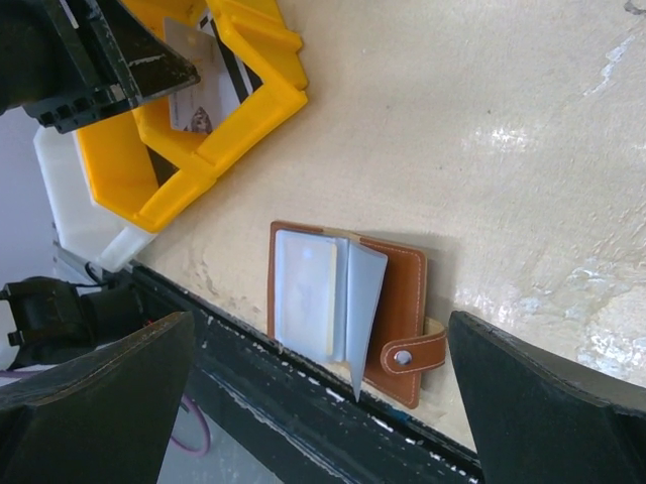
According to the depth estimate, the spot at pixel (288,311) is 35.4 cm from the camera.
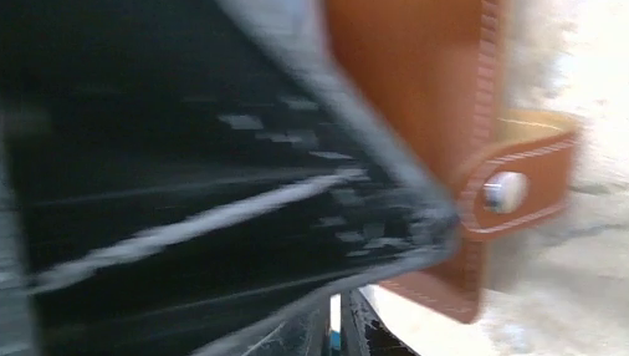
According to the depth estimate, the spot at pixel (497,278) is 16.2 cm from the camera.
